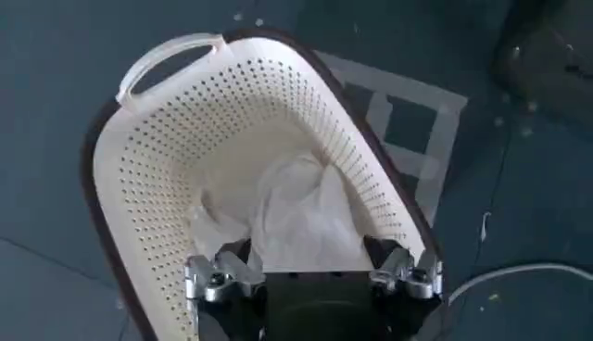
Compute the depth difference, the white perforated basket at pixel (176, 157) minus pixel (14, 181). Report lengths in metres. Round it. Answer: -0.10
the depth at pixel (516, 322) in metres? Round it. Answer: 0.45
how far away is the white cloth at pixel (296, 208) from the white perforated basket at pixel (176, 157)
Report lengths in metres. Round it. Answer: 0.19
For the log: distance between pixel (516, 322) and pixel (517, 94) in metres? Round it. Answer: 0.36
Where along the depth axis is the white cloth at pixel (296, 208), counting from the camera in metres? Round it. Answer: 0.46
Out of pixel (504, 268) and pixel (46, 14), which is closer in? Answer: pixel (504, 268)
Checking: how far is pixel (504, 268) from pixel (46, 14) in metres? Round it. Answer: 0.95
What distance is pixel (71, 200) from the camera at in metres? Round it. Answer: 0.53
